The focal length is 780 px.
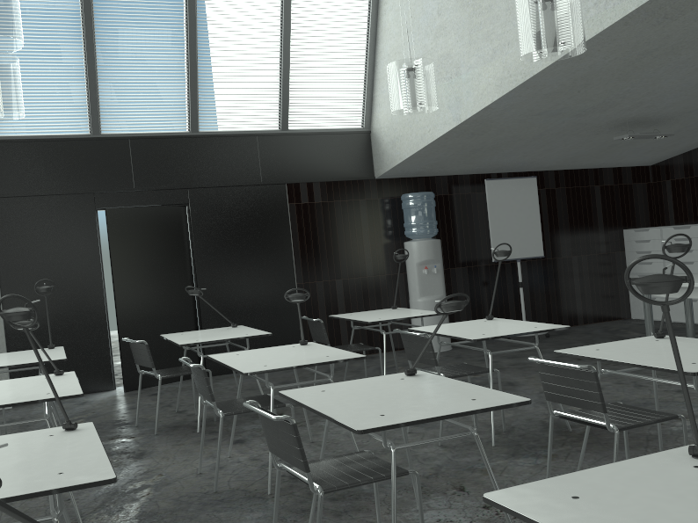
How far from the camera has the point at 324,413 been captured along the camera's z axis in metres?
2.91

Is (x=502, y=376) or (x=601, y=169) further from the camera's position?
(x=601, y=169)

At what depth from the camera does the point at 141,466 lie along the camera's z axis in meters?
4.85

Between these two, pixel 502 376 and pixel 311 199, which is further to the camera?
pixel 311 199

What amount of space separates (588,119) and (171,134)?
4.17m

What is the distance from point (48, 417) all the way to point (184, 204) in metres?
4.45

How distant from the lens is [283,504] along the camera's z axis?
3.93 m

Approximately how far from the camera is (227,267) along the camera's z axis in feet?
26.9

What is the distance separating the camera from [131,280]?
7659 millimetres

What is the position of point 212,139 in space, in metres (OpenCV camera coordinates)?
(-1.44, -1.29, 8.17)

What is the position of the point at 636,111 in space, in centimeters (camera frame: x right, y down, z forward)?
(278, -145, 757)

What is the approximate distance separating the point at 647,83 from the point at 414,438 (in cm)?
381

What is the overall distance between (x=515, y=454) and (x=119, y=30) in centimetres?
554

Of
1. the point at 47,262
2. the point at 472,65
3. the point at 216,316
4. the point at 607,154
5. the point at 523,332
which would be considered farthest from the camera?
the point at 607,154

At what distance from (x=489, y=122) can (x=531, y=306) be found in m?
3.19

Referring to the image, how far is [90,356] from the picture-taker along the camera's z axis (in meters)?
7.68

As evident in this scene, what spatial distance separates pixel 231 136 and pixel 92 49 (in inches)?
64.0

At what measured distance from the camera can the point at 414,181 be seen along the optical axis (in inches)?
357

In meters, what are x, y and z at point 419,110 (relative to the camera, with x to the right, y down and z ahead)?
(0.54, -1.16, 6.00)

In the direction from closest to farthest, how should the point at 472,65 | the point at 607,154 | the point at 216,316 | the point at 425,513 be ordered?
1. the point at 425,513
2. the point at 472,65
3. the point at 216,316
4. the point at 607,154

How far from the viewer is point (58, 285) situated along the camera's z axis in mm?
7559

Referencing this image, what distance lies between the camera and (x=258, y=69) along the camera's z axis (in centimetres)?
819

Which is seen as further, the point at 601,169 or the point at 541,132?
the point at 601,169
